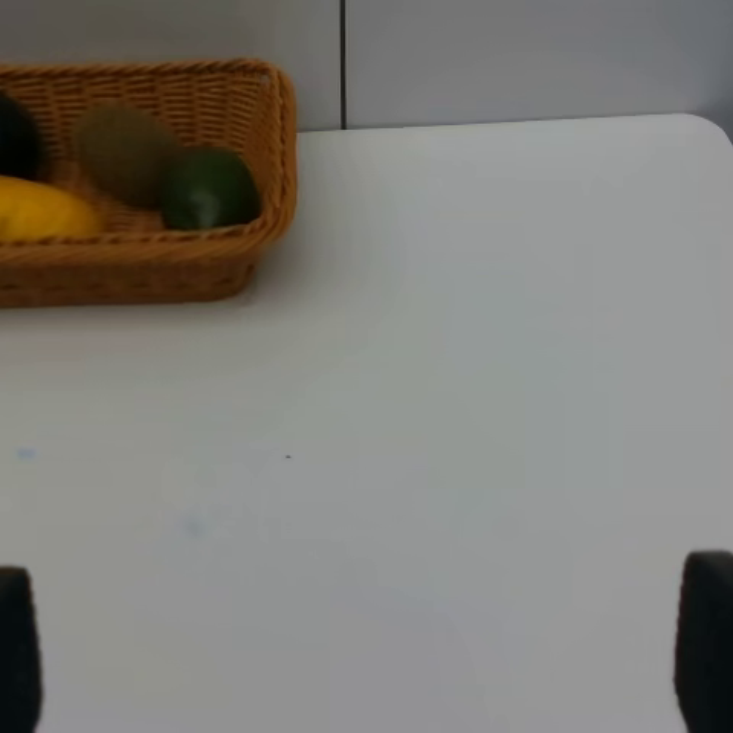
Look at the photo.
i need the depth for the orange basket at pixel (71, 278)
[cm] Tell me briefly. The z-distance from the camera to the orange basket at pixel (71, 278) is 48.6 cm.
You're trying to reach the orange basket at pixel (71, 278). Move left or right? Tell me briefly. From the hand's current position, the orange basket at pixel (71, 278) is to the left.
